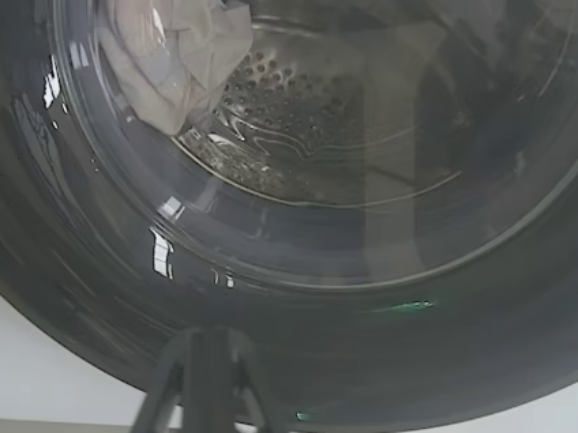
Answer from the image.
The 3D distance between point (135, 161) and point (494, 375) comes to 23.5 cm.
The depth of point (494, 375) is 37.8 cm.
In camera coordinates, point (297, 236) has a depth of 39.6 cm.
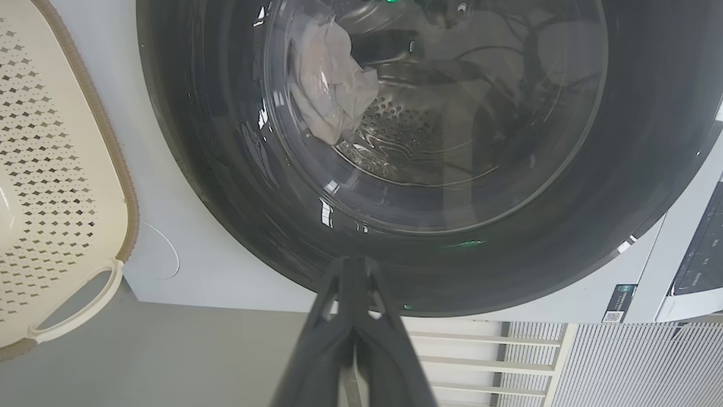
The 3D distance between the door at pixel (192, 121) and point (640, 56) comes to 34.7 cm.
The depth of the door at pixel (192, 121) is 32.3 cm.
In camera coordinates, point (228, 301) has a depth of 50.9 cm.
